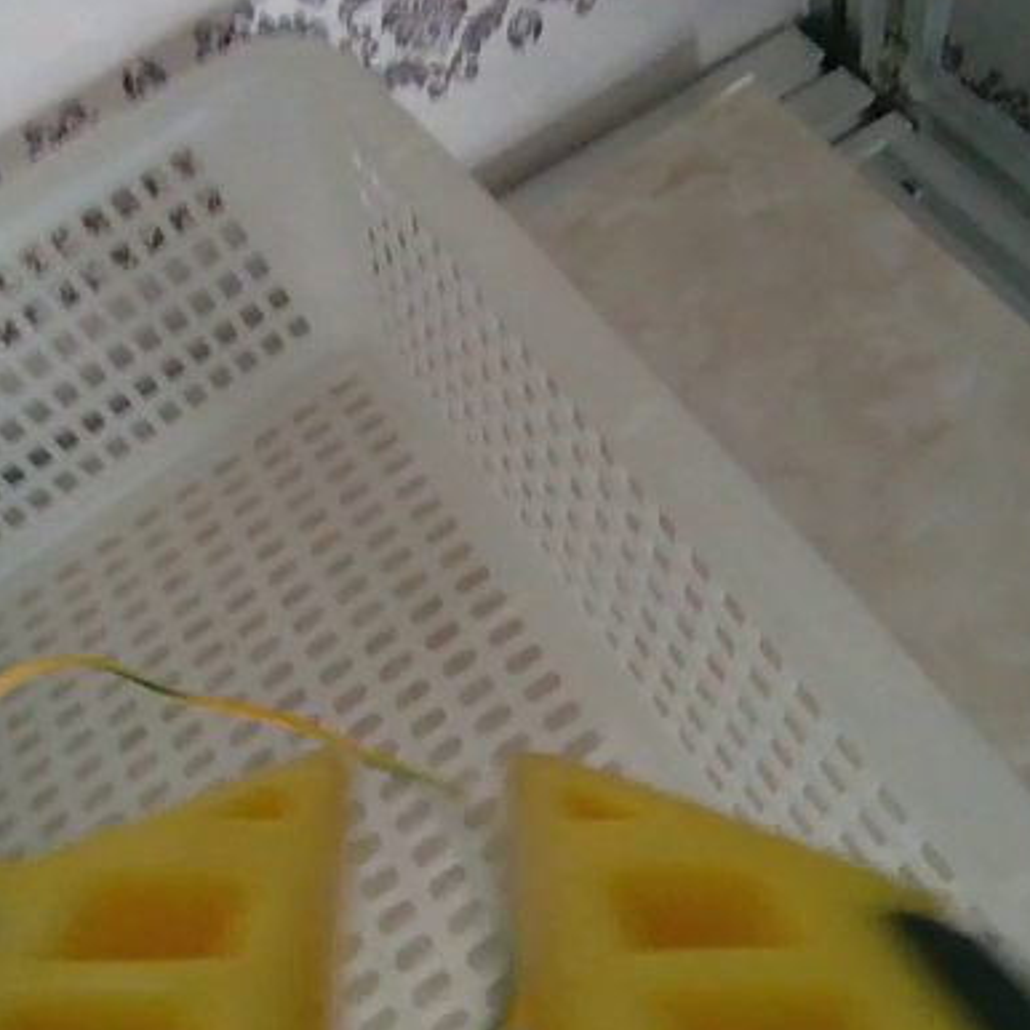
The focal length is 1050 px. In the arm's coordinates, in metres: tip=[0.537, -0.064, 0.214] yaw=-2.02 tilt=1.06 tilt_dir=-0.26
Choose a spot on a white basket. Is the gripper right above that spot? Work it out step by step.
White basket: at (583, 532)
Going straight down, the gripper lands at: (683, 980)
Offset right in the picture ≈ -0.006 m
Offset up in the picture ≈ 0.093 m
Picture right, in the arm's axes = (cos(yaw), sin(yaw)) = (cos(-2.02), sin(-2.02)) = (-0.434, -0.901)
Picture up, in the arm's axes = (-sin(yaw), cos(yaw)) = (0.901, -0.434)
Move = offset right * picture right + offset up * picture up = -0.006 * (-0.434, -0.901) + 0.093 * (0.901, -0.434) = (0.086, -0.035) m
New position = tip + move = (0.537, -0.064) + (0.086, -0.035) = (0.623, -0.099) m
Distance to move = sqrt(0.086^2 + (-0.035)^2) = 0.093 m
Lined up (within 0.02 m)? 0.093 >= 0.02, so no
